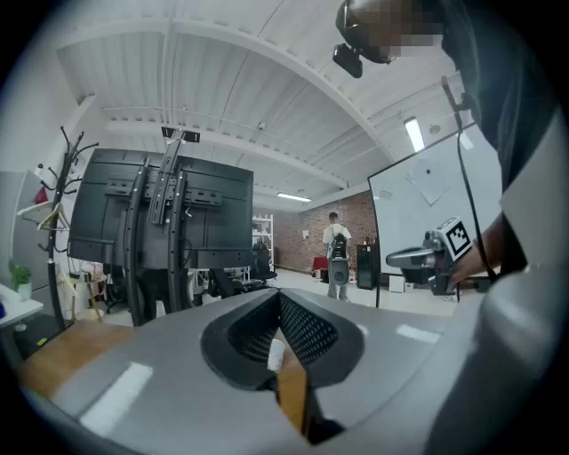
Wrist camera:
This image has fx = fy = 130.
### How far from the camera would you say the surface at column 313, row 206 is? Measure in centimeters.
Its depth is about 466.1 centimeters.

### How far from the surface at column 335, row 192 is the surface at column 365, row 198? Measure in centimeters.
Looks like 107.2 centimeters.

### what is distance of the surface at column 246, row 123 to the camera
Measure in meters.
Roughly 1.735 meters from the viewpoint.

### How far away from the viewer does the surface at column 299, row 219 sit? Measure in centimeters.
515.1 centimeters or so.

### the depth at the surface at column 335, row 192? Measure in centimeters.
413.8 centimeters, roughly.

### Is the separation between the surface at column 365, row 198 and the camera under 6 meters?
Yes.

